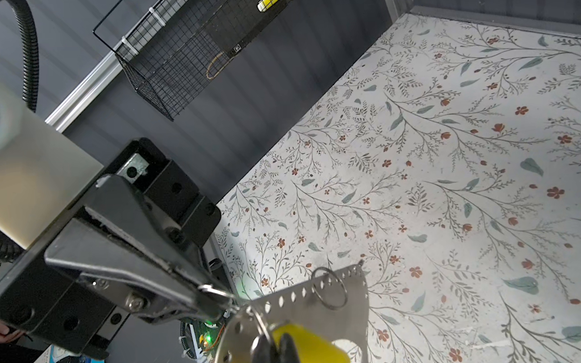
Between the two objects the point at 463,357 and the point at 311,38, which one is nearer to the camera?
the point at 463,357

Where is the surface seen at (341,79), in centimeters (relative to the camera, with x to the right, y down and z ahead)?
(12.7, -24.4, 77.6)

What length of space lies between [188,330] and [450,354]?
1.570 feet

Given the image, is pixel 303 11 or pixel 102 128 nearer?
pixel 102 128

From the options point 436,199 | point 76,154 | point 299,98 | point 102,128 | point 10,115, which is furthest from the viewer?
point 299,98

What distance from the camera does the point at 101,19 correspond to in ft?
1.767

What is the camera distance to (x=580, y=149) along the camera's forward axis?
41.7 centimetres

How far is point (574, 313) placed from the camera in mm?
340

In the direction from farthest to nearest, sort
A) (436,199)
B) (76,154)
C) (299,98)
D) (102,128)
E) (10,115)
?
1. (299,98)
2. (102,128)
3. (436,199)
4. (76,154)
5. (10,115)

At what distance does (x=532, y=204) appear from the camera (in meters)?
0.413

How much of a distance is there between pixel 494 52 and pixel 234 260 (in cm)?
63.2

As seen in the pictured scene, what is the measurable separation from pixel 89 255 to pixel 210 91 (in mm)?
641

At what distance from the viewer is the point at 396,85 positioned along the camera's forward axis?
25.96 inches

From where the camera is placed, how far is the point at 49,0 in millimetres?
496

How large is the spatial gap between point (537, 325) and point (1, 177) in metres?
0.485

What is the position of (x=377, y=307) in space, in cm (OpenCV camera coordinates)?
(12.7, 17.3, 44.8)

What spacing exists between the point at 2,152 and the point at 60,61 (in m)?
0.561

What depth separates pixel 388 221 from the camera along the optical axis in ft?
1.670

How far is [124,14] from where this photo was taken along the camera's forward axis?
21.63 inches

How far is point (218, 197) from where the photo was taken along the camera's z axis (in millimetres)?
861

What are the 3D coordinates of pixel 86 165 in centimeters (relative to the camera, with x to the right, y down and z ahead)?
(-10.7, -0.8, 15.3)

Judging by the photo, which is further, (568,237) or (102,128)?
(102,128)

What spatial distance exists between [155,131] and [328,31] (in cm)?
48.6
